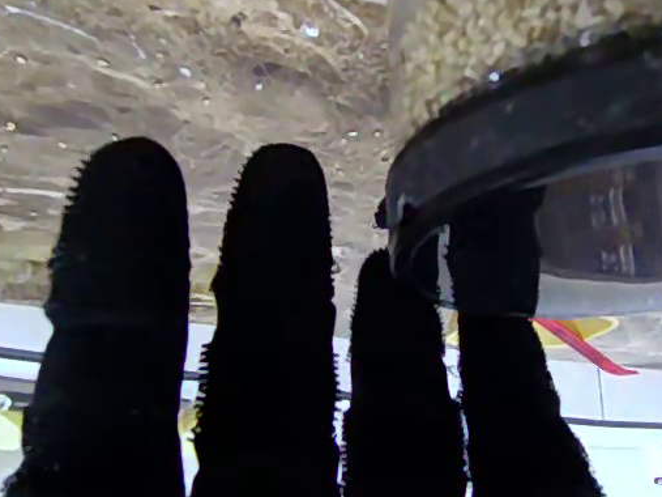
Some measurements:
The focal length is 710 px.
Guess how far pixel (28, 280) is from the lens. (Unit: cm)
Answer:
45.1 cm
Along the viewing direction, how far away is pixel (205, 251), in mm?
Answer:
397 mm
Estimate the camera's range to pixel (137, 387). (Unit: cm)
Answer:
9.5 cm
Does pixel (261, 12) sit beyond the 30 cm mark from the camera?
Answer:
Nope
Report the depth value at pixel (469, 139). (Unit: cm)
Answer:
9.2 cm
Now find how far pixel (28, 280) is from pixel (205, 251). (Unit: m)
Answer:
0.125 m
